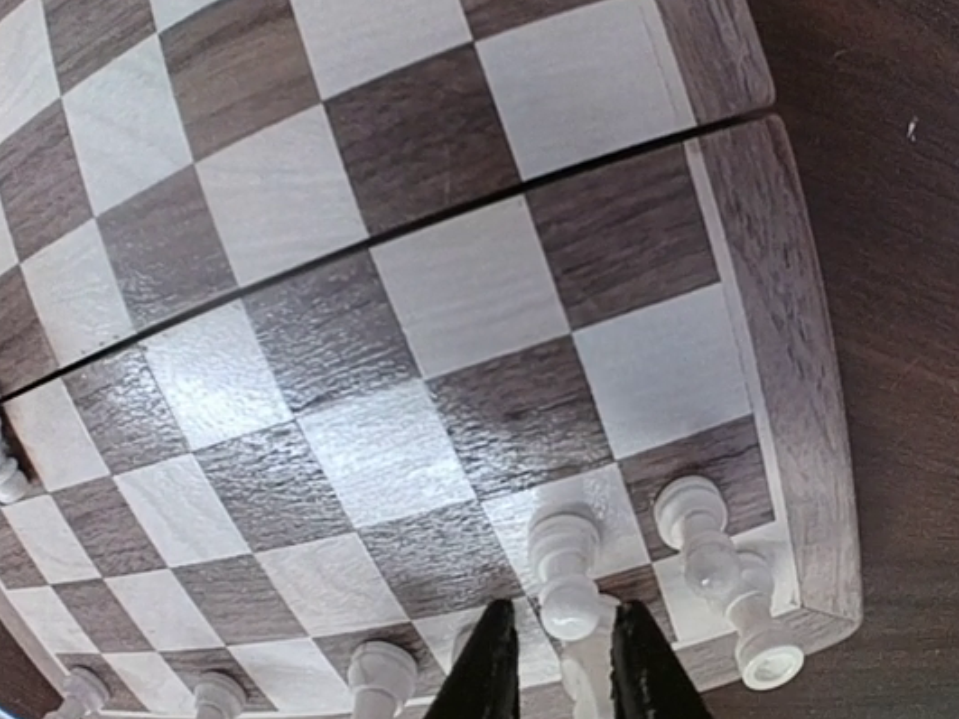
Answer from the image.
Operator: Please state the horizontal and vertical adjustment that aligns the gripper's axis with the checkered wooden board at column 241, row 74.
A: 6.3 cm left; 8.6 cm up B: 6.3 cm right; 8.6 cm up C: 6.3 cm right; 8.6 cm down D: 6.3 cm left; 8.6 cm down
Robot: A: 6.3 cm left; 8.6 cm up
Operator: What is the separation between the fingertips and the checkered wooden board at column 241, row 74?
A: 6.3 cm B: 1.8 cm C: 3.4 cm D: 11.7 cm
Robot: D: 11.7 cm
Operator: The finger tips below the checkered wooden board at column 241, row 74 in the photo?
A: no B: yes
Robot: B: yes
